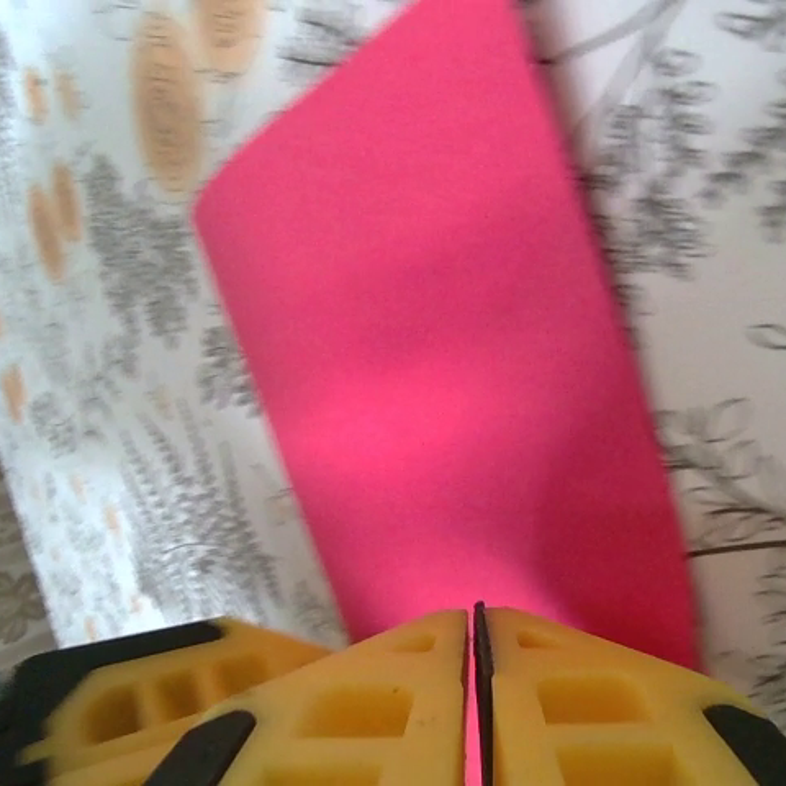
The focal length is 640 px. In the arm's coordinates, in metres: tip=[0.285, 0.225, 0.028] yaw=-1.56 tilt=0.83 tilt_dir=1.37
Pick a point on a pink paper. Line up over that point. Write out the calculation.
Pink paper: at (400, 238)
Spot straight below the gripper: (537, 598)
Gap right in the image ≈ -0.027 m
Gap up in the image ≈ 0.055 m
Image right, in the arm's axes = (cos(yaw), sin(yaw)) = (cos(-1.56), sin(-1.56)) = (0.011, -1.000)
Image up, in the arm's axes = (-sin(yaw), cos(yaw)) = (1.000, 0.011)
Move = gap right × image right + gap up × image up = -0.027 × (0.011, -1.000) + 0.055 × (1.000, 0.011) = (0.055, 0.028) m
New position = tip + move = (0.285, 0.225) + (0.055, 0.028) = (0.340, 0.253) m
Length of the move = √(0.055² + 0.028²) = 0.062 m
Lined up before moving (within 0.02 m)? 0.062 ≥ 0.02, so no
